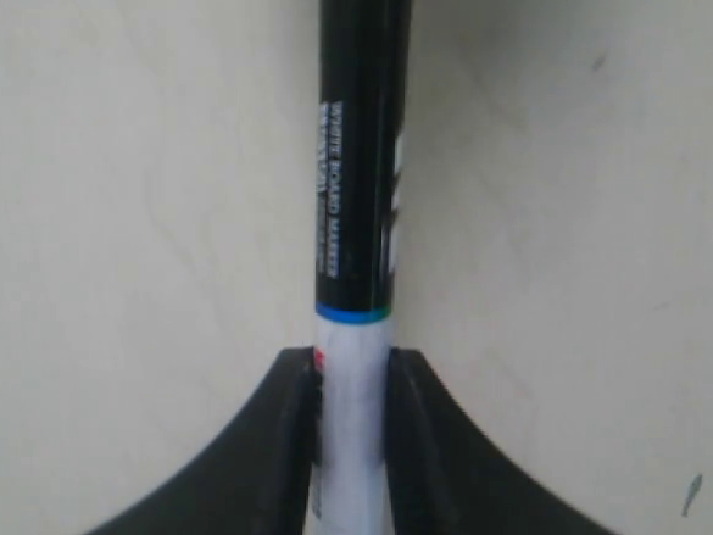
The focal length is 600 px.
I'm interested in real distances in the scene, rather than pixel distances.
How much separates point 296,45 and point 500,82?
43 mm

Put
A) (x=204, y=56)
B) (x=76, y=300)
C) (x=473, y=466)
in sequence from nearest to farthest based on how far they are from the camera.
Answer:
(x=473, y=466)
(x=204, y=56)
(x=76, y=300)

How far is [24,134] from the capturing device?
0.430 ft

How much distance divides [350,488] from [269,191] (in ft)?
0.212

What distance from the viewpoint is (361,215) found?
0.304ft

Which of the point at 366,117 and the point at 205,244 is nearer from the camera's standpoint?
the point at 366,117

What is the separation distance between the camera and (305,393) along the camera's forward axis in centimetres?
9.8

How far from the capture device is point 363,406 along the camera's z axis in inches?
4.09

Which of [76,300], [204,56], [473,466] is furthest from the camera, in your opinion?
[76,300]

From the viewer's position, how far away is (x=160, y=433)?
160 millimetres

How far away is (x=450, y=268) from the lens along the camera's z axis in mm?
141

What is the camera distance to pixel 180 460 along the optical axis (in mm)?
163

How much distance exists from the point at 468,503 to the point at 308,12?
96 millimetres

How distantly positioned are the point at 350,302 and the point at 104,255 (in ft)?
0.241

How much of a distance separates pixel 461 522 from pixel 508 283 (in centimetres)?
8.4

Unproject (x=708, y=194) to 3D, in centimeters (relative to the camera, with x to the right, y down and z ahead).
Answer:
(7.7, -1.6, 13.3)

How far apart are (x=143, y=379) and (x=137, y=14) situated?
8.7 cm

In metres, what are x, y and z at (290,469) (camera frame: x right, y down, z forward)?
(-0.009, 0.026, 0.080)

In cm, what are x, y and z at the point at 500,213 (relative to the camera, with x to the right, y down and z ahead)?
(3.2, -1.2, 13.5)

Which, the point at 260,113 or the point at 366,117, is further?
the point at 260,113

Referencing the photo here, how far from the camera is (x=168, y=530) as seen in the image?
6.2 centimetres

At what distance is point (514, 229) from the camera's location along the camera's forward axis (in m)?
0.137
